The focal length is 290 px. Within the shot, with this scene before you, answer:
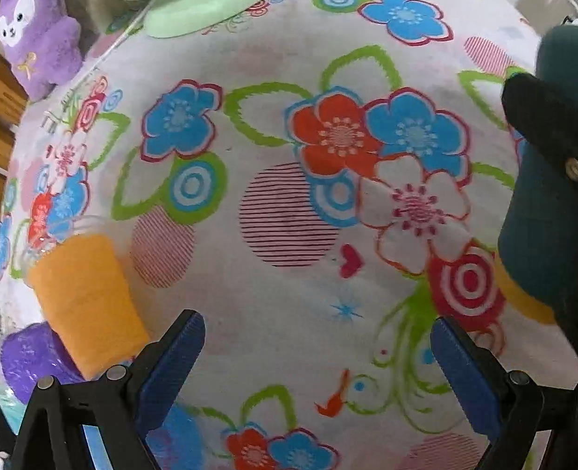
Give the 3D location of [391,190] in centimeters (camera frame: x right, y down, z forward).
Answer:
(6.0, -2.7, 16.1)

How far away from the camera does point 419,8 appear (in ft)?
0.64

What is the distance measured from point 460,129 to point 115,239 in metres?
0.26

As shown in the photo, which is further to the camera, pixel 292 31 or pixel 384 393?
pixel 292 31

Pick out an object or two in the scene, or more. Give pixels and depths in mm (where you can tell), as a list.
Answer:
- blue cup (177,444): 148 mm
- orange cup (84,295): 126 mm
- purple cup (28,360)

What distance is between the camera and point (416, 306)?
0.14 meters

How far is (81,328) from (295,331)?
12.4 cm

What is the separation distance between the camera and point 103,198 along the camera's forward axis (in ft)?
0.66

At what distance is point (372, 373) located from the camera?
141mm

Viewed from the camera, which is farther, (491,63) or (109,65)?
(109,65)

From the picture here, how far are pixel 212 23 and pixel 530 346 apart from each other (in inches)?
15.19

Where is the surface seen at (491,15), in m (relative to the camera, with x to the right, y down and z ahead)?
(0.214, -0.243, 0.183)

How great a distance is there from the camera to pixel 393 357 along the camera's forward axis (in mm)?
141

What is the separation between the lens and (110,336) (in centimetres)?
12.9

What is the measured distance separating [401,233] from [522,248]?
3.10 inches

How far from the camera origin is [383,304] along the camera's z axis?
5.85 inches

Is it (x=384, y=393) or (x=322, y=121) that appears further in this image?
(x=322, y=121)

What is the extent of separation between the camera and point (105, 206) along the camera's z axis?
19.8 cm
